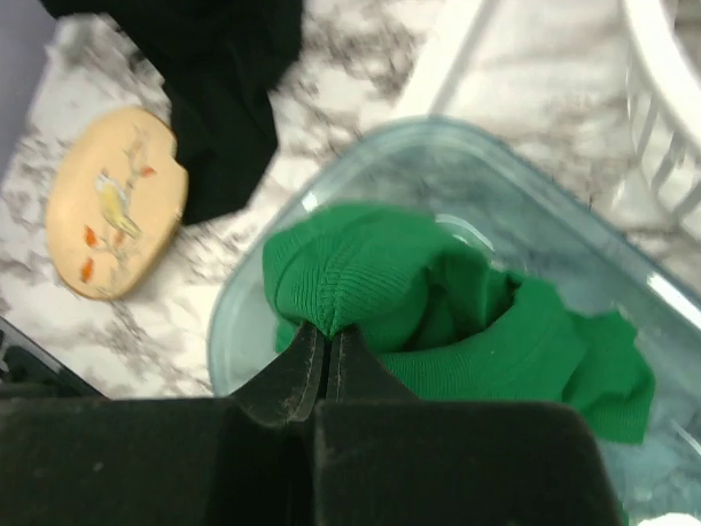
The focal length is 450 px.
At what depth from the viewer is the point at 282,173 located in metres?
0.411

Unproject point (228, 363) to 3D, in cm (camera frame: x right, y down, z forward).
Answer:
(-8.5, 7.0, 31.6)

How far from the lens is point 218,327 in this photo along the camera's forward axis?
12.48 inches

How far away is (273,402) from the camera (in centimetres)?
7.6

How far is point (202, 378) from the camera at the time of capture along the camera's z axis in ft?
1.353

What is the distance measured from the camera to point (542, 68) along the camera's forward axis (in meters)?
0.331

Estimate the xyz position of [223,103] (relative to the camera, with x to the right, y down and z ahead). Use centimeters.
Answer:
(-11.7, -14.6, 41.1)

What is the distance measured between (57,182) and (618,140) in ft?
1.809

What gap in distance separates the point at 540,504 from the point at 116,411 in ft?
0.102

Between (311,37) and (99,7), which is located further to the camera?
(311,37)

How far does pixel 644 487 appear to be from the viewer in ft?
0.876

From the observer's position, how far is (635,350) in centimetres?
25.1

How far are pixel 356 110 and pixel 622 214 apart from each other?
223mm

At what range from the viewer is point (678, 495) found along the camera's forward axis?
260 mm

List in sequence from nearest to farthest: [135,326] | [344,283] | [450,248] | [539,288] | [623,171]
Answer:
1. [344,283]
2. [450,248]
3. [539,288]
4. [623,171]
5. [135,326]

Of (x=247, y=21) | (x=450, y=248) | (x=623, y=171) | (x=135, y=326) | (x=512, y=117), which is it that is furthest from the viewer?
(x=135, y=326)

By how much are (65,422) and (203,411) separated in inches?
0.40

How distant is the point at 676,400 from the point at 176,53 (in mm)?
470

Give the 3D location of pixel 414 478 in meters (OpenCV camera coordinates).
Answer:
(0.004, 0.015, 0.031)

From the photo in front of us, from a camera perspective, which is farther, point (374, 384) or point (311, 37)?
point (311, 37)

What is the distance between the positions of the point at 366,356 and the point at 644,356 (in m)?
0.252

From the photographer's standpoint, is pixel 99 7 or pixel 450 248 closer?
pixel 450 248

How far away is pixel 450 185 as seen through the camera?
1.133 feet
